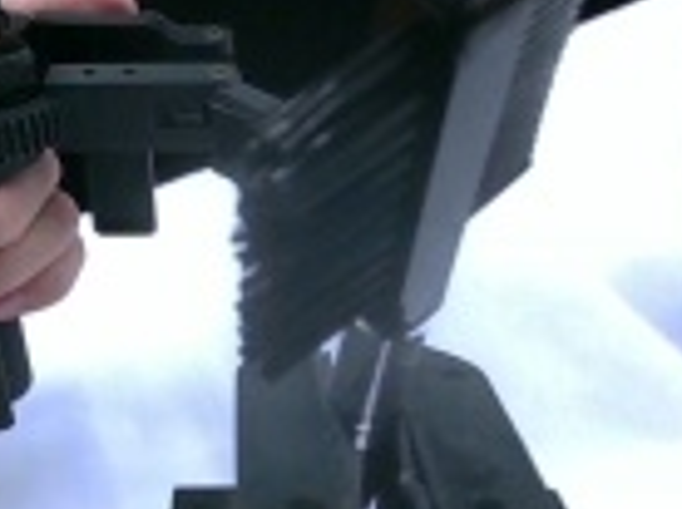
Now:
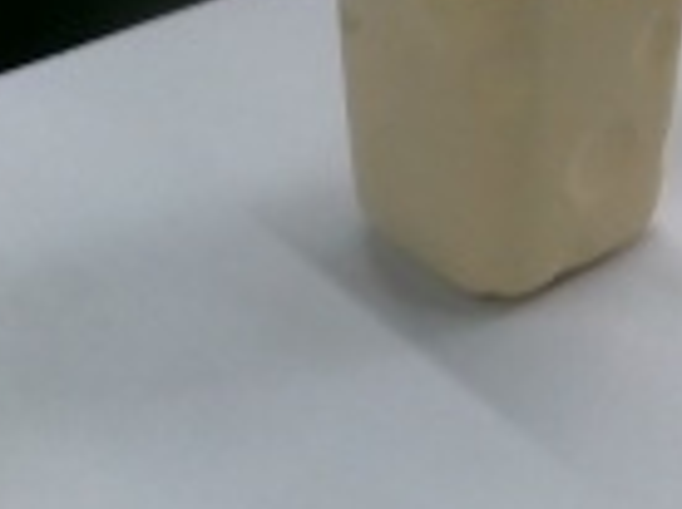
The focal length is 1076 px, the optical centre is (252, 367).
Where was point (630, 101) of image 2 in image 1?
out of view
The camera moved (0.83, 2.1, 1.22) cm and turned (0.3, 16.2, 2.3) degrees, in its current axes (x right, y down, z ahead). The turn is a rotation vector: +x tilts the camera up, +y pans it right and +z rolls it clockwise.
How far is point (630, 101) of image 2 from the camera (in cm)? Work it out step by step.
Match in image 1: out of view, so can't triangulate
Depth ≈ 30.7 cm
